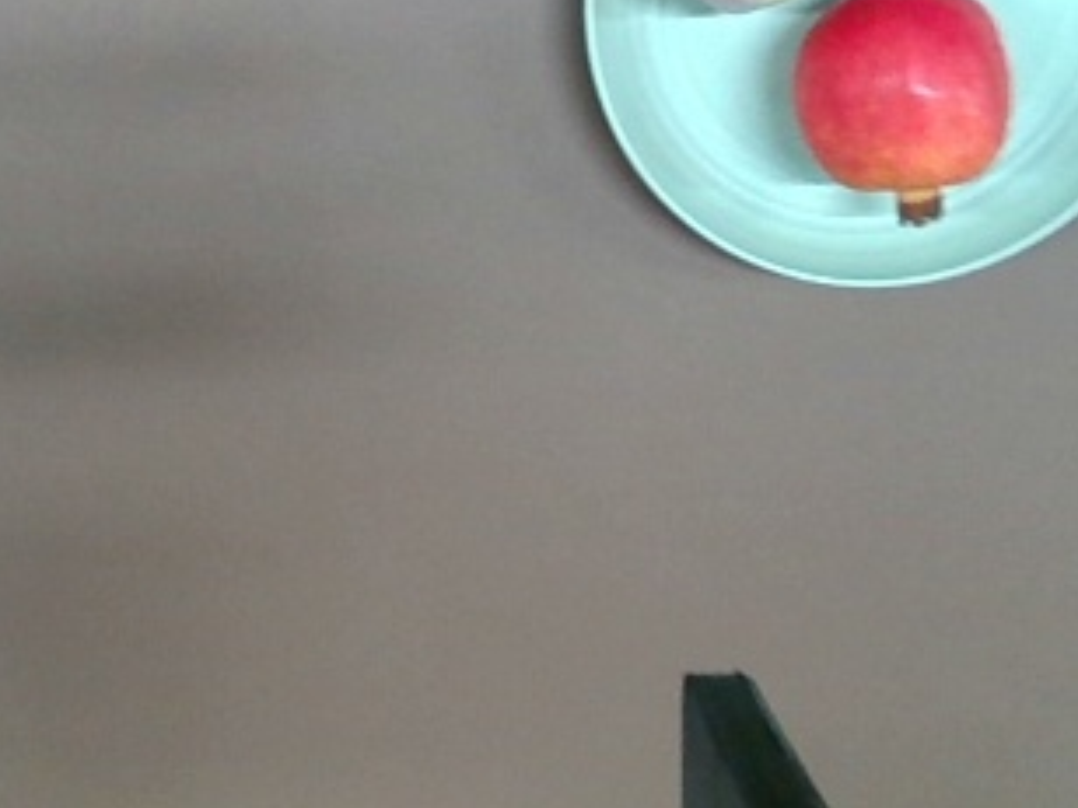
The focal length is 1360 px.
Question: the pomegranate located at 904,68, width
Reply in plain English.
Answer: Close to 7.8 cm.

